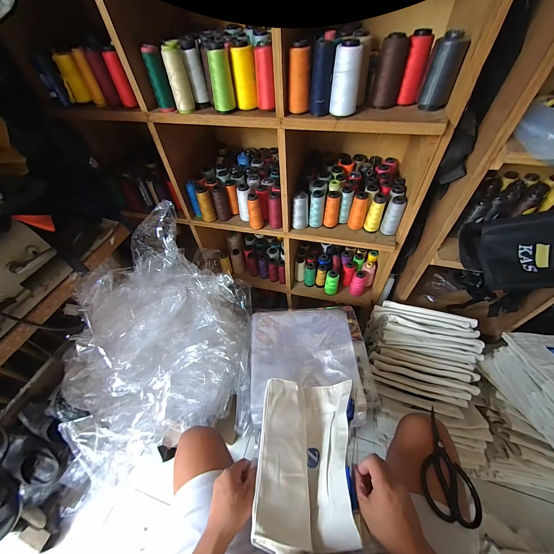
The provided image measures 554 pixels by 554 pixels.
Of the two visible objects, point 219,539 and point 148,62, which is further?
point 148,62

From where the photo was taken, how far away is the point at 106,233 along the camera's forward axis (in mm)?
724

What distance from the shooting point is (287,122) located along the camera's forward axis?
0.540m

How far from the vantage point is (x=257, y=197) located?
71.9cm

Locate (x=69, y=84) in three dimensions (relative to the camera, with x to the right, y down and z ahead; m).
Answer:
(-0.516, -0.478, 0.614)

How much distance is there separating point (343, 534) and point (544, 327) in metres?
0.974

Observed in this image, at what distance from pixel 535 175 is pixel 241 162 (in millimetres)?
911

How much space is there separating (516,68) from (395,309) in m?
0.630

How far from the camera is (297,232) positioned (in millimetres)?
786

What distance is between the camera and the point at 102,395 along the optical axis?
655mm

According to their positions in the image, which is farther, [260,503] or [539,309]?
[539,309]

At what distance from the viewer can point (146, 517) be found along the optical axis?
86.1 centimetres

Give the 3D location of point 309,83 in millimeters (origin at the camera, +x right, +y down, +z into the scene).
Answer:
(67, -391, 499)

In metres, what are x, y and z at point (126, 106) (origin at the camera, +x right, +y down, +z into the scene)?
(-0.376, -0.425, 0.617)

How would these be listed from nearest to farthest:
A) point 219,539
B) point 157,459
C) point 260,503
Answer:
point 219,539 → point 260,503 → point 157,459

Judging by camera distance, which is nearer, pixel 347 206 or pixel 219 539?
pixel 219 539

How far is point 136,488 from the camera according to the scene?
903 millimetres

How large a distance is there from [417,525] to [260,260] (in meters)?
0.808

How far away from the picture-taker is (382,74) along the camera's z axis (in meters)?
0.488

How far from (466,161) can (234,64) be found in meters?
0.563

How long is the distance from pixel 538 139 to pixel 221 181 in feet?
2.432

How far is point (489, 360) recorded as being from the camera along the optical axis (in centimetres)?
83.1

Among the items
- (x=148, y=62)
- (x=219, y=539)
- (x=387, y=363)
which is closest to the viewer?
(x=219, y=539)
